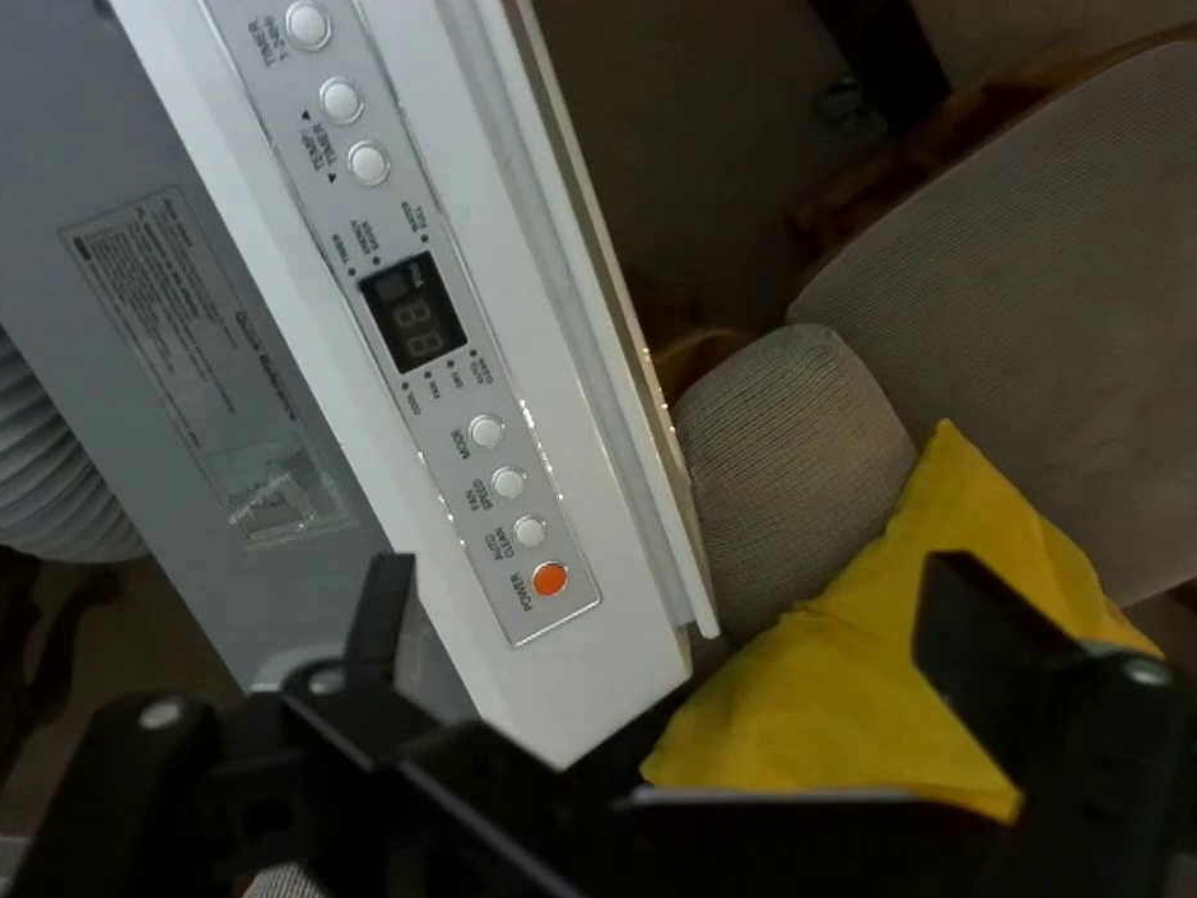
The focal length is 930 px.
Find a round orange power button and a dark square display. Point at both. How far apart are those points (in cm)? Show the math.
Round orange power button: at (548, 578), depth ≈ 41.1 cm
Dark square display: at (413, 311), depth ≈ 35.7 cm
Gap in the image plane ≈ 12.2 cm
Depth gap = 41.1 - 35.7 = 5.4 cm
Total distance = sqrt(gap in the image plane^2 + depth gap^2) = sqrt(12.2^2 + 5.4^2) = 13.3 cm
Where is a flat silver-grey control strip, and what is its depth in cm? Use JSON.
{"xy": [453, 395], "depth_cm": 37.3}
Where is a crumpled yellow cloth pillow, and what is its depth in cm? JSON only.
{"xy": [823, 701], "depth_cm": 76.5}
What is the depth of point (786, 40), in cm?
106.7
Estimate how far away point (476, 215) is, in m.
0.352
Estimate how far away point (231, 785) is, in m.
0.109
